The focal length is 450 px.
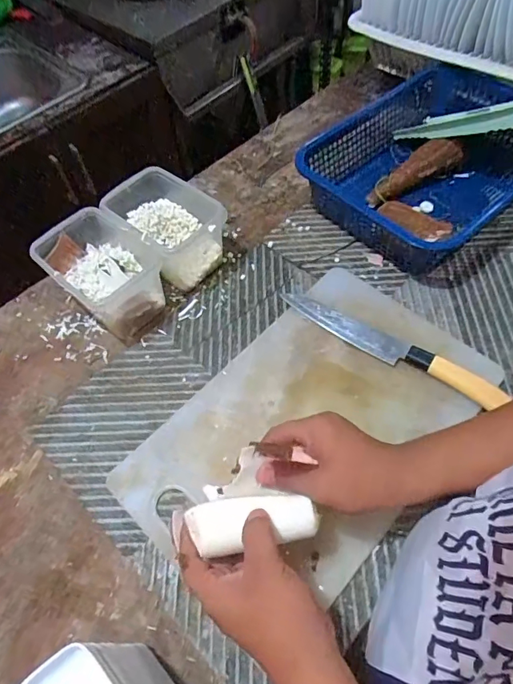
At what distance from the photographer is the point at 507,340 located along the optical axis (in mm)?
548

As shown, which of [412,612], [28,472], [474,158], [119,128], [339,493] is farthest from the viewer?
[119,128]

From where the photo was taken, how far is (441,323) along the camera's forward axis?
1.849 feet

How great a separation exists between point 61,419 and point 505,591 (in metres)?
0.47

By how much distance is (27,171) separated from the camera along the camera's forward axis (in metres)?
1.08

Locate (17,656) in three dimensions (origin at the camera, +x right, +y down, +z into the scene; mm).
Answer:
(-220, 291, 419)

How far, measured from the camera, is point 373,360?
0.54m

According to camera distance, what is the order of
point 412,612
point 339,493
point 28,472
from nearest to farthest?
point 412,612, point 339,493, point 28,472

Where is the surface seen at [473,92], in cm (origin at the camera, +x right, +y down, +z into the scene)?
(33.5, -38.6, 70.2)

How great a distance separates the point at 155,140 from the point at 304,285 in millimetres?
841

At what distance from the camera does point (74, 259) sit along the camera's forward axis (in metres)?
0.60

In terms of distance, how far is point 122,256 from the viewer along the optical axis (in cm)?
59.2

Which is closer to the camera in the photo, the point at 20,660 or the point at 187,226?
the point at 20,660

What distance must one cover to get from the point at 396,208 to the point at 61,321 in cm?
47.1

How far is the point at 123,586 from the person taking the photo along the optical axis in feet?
1.47

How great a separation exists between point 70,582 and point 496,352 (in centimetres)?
52.7

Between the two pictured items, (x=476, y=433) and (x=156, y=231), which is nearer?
(x=476, y=433)

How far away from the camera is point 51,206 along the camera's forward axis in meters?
1.14

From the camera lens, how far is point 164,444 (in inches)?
19.85

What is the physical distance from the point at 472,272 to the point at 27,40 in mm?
1239

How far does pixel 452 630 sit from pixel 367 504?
100 millimetres

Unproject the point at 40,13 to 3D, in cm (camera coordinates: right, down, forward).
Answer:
(-55.8, -85.1, 117.6)

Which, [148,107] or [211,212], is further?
[148,107]
